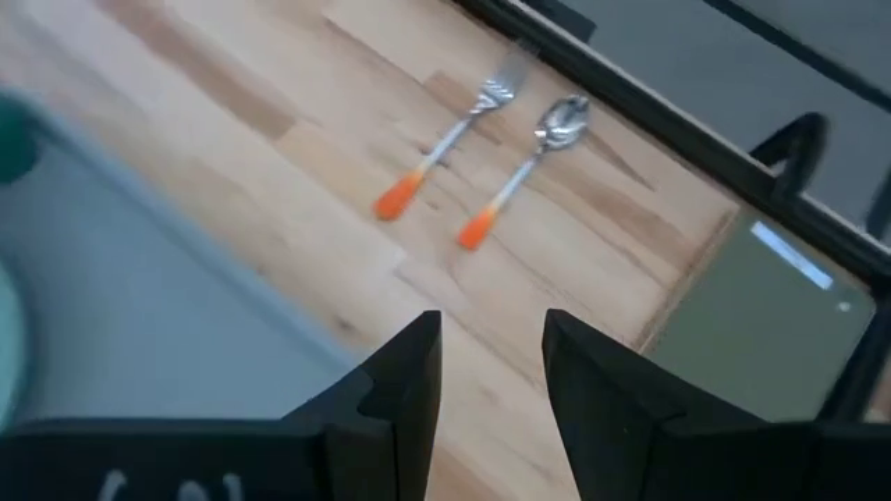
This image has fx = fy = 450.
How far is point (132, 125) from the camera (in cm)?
37.0
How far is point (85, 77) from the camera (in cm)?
38.0
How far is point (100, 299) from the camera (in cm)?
32.3
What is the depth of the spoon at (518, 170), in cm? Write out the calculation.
True size ≈ 16.6 cm
Opposite edges: (459, 235), (587, 98)
Size in the image = √((587 − 459)² + (235 − 98)²) = 187 px
Depth = focal length × true size ÷ size in the image = 450 × 16.6 ÷ 187 = 39.9 cm
